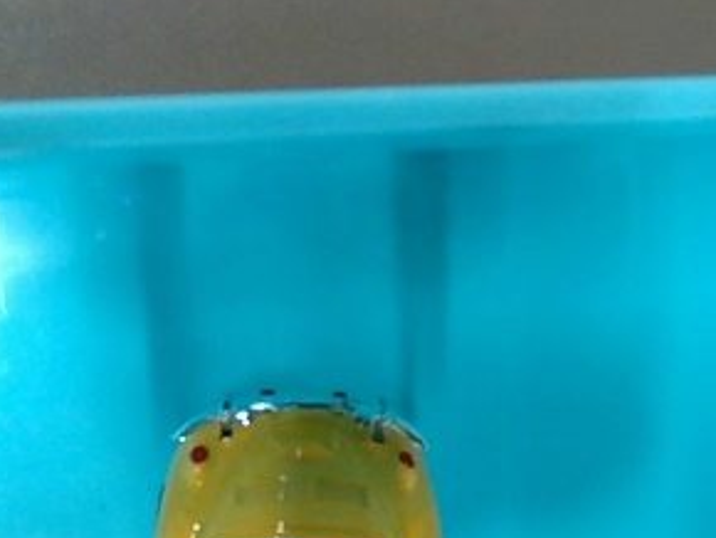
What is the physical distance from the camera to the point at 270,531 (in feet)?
0.470

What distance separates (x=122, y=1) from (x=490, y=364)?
0.098 m

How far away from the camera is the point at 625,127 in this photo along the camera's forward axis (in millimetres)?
190

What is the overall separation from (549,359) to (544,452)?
20mm

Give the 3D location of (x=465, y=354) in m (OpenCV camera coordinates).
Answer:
(0.021, 0.017, 0.191)

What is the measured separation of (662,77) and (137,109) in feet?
0.337

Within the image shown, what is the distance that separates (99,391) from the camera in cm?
18.1

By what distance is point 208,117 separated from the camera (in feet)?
0.583

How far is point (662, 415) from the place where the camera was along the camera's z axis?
0.654ft

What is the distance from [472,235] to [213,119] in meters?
0.055

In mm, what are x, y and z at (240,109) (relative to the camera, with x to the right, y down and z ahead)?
(-22, -29, 178)

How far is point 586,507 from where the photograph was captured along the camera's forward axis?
0.200 m

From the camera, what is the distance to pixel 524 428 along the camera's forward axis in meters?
0.195

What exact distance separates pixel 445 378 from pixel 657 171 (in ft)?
0.195

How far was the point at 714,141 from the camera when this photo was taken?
19.4cm

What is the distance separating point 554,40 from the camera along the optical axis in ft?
0.611

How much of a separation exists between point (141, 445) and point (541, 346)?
8.2 centimetres

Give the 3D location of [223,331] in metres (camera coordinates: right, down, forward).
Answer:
(-0.026, 0.012, 0.183)
